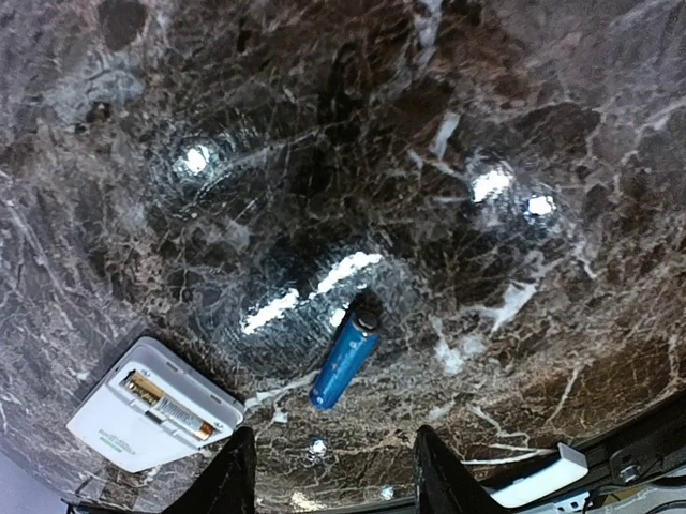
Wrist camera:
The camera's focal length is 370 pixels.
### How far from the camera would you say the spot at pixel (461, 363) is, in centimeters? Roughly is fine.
12

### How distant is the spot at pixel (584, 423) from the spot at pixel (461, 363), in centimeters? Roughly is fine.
8

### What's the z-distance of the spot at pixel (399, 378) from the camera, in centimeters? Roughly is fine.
12

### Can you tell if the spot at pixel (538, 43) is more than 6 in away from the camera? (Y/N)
N

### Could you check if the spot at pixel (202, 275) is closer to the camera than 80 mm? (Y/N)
N

